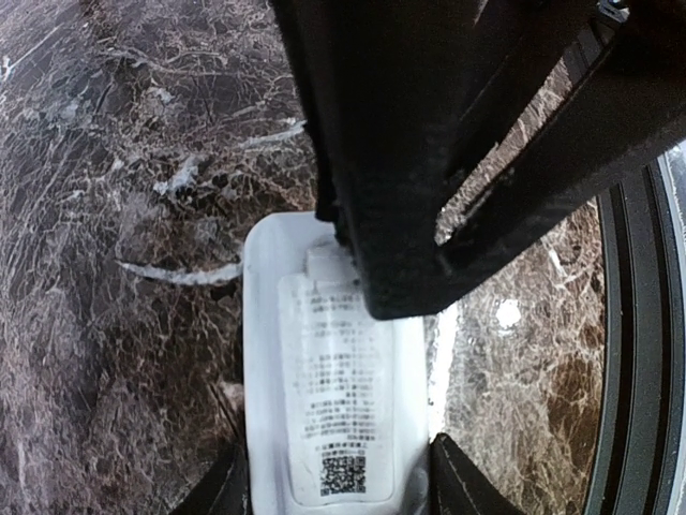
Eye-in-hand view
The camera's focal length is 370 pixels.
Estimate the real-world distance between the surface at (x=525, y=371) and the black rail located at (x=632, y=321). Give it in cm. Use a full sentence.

As the crow flies, the surface at (x=525, y=371) to the black rail located at (x=632, y=321) is 6.1 cm.

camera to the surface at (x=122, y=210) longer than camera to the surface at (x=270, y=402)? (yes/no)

yes

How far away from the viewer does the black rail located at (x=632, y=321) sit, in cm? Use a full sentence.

The z-distance from the camera to the black rail located at (x=632, y=321) is 11.6 cm.

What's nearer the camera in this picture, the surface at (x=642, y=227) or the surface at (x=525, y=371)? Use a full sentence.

Between the surface at (x=642, y=227) and the surface at (x=525, y=371), the lens is nearest to the surface at (x=525, y=371).

